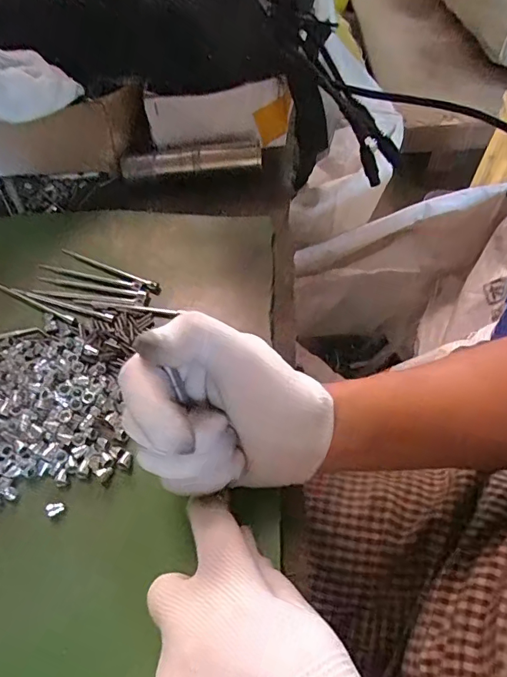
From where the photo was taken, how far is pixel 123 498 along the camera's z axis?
27.9 cm

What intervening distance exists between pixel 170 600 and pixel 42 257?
0.276 meters

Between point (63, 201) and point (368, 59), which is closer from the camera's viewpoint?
point (63, 201)

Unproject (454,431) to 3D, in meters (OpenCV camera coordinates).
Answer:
(0.124, 0.057, 0.288)

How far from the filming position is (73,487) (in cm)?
28.3

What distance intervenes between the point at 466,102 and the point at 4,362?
121.9cm

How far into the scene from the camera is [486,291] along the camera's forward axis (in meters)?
0.538

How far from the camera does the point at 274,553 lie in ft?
0.865

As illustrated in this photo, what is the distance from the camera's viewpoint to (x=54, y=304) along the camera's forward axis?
0.349 meters

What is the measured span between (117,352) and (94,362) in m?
0.016

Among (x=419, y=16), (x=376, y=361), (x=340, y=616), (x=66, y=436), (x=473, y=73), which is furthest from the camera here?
(x=419, y=16)

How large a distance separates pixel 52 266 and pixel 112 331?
8.3cm

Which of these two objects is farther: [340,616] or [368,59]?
[368,59]

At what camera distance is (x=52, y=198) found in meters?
0.407

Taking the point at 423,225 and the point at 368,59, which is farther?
the point at 368,59

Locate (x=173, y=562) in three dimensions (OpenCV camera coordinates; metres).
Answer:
(-0.045, 0.125, 0.261)

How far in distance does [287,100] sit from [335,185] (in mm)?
204

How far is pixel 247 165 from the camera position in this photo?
0.401m

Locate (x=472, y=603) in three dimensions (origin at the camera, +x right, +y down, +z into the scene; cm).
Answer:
(14.5, 17.6, 30.9)

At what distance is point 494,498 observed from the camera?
36.4 cm

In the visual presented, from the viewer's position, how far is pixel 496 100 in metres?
1.117

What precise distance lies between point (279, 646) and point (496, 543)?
23.4cm

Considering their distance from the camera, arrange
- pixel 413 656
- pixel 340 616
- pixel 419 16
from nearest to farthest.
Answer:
pixel 413 656 → pixel 340 616 → pixel 419 16
